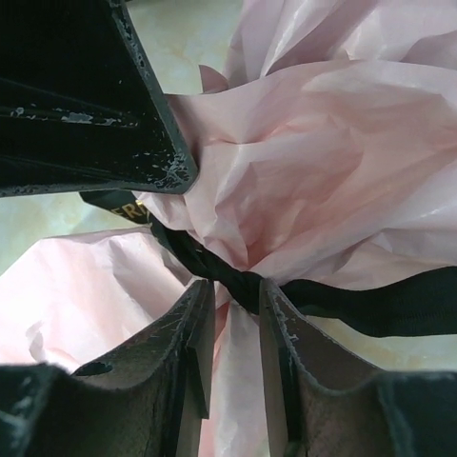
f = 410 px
Is the black ribbon at x=450, y=300 closest to the right or left edge of the photo? Answer in JSON.
=> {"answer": "right"}
Which side border of the image, right or left, has more space between it and the pink paper at x=391, y=168? Answer in JSON.
=> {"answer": "left"}
If the camera swivels sideways, in which direction, left or right, is the pink paper at x=391, y=168 lost before it is ever centred? Answer in JSON.
=> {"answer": "left"}
